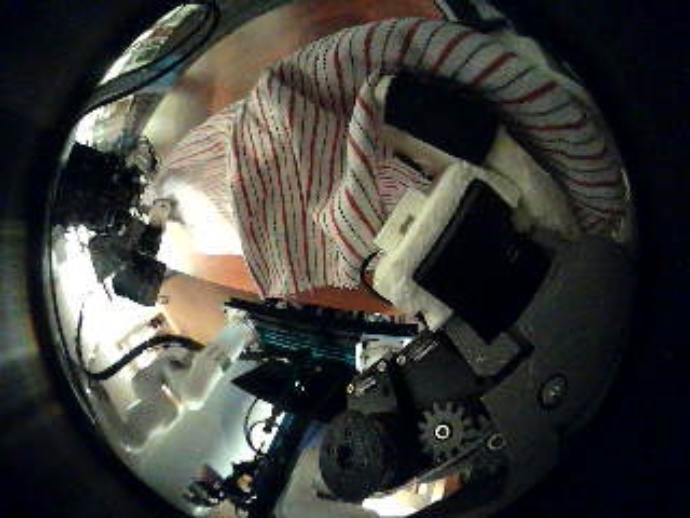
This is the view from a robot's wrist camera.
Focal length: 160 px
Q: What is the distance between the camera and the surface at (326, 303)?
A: I'd estimate 260 millimetres.
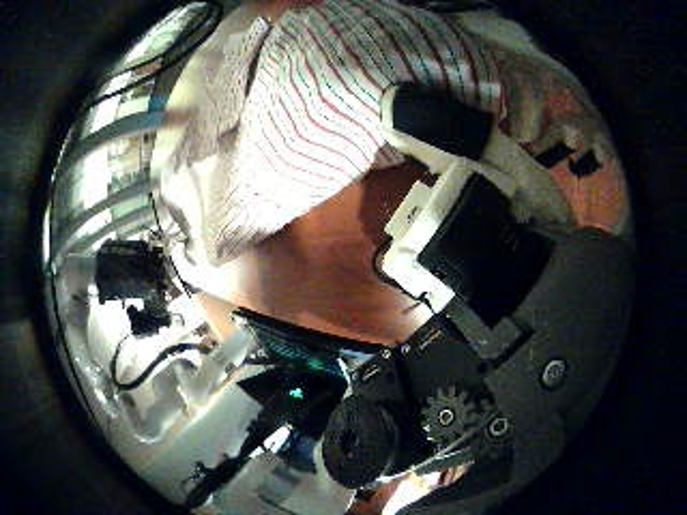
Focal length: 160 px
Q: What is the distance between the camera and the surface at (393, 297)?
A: I'd estimate 129 millimetres.
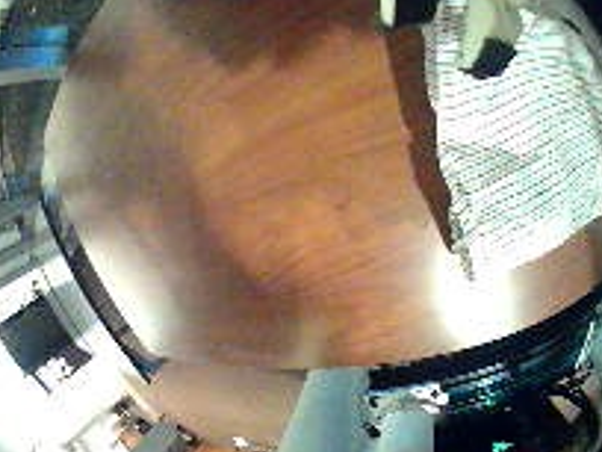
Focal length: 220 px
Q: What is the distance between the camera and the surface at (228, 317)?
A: I'd estimate 264 millimetres.
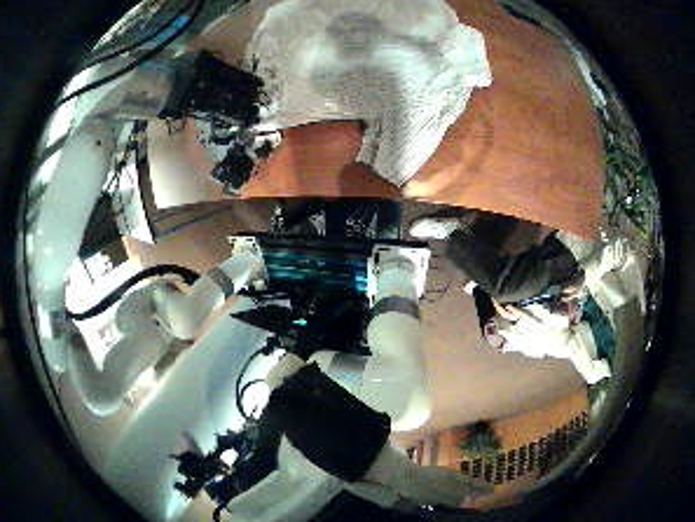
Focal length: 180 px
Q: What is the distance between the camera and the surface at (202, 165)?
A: I'd estimate 358 millimetres.
